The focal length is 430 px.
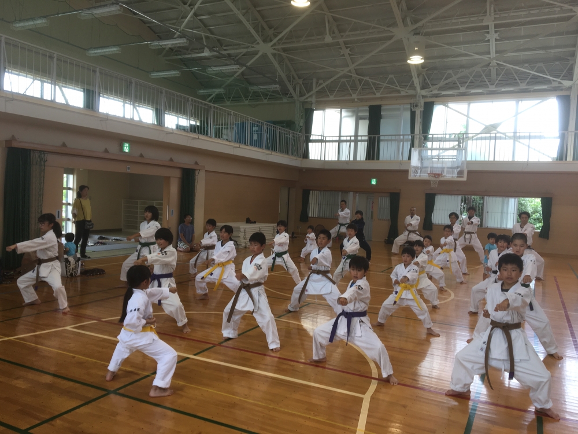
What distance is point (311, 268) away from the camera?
19.0 feet

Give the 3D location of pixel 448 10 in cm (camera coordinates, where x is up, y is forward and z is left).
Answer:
(582, 1223, -451)

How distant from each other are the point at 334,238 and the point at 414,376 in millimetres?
12297

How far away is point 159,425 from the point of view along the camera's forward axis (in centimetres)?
301

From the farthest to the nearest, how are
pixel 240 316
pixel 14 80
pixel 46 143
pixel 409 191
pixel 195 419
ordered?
pixel 409 191
pixel 14 80
pixel 46 143
pixel 240 316
pixel 195 419

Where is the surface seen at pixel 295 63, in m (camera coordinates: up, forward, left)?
(5.79, 16.41, -0.23)

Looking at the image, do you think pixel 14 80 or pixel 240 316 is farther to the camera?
pixel 14 80

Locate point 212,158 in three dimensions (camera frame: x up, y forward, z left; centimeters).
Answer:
(181, 1339, 235)

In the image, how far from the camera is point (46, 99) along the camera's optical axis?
7.66 metres

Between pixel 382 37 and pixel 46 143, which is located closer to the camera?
pixel 46 143

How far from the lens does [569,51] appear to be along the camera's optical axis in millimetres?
13391

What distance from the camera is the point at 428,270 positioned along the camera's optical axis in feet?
25.4

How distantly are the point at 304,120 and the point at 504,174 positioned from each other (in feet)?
25.3

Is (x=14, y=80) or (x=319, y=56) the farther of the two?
(x=319, y=56)

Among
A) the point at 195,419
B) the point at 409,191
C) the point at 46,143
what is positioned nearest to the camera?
the point at 195,419

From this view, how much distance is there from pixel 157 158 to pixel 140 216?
257 inches

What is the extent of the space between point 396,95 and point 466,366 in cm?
1462

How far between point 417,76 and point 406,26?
287cm

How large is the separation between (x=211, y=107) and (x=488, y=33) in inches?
337

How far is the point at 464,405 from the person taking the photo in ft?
11.5

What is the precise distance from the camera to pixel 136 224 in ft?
56.7

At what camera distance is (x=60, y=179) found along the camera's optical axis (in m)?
8.93

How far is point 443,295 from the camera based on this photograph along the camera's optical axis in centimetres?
781
